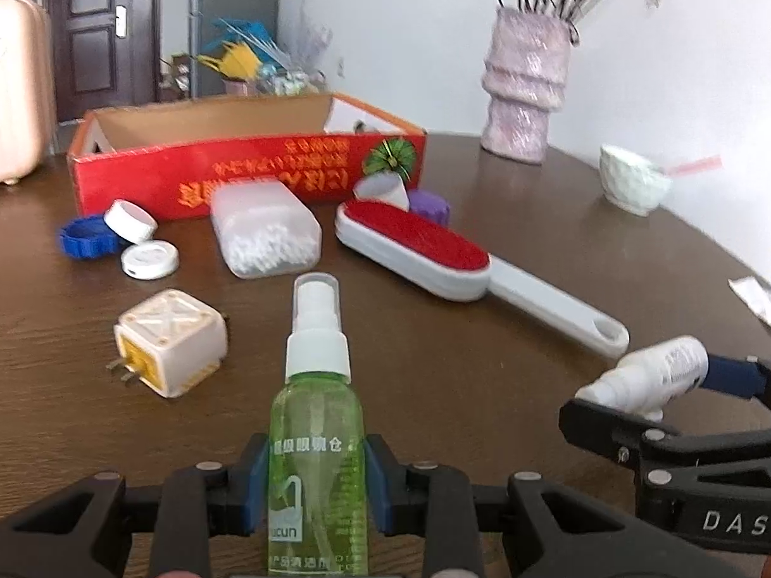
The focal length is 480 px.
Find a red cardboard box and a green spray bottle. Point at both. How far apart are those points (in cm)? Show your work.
Red cardboard box: at (161, 157), depth ≈ 35.0 cm
Green spray bottle: at (315, 466), depth ≈ 12.3 cm
Difference in the image plane ≈ 21.6 cm
Depth difference = 35.0 - 12.3 = 22.7 cm
Distance = √(difference in the image plane² + depth difference²) = √(21.6² + 22.7²) = 31.3 cm
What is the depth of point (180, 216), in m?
0.39
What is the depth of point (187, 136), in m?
0.56
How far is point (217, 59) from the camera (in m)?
2.45
